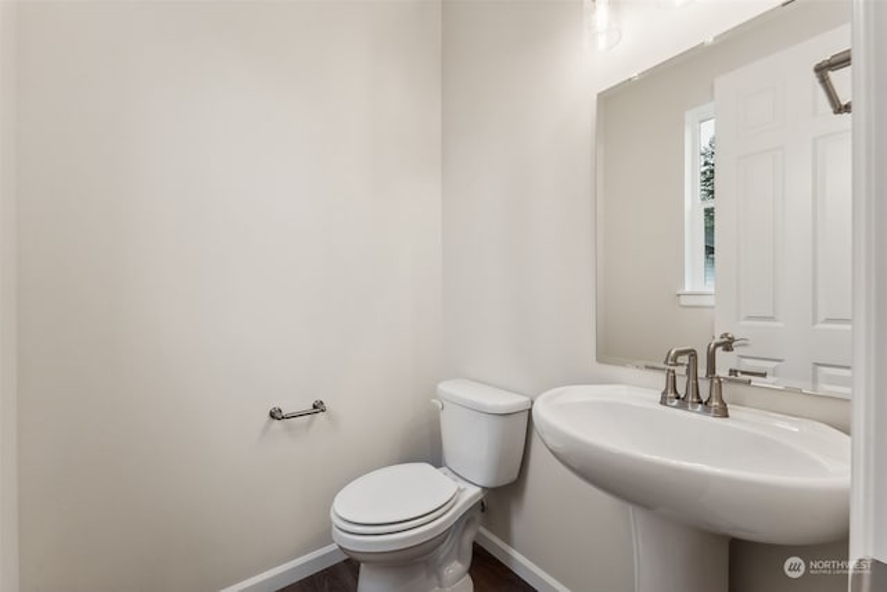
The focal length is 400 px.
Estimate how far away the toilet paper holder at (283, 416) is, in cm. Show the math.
Endpoints: (268, 415), (326, 405)
Actual size ≈ 22.5 cm
Apparent size = √((326 - 268)² + (415 - 405)²) = 59 px
Depth = focal length · actual size / apparent size = 400 · 22.5 / 59 = 152.5 cm
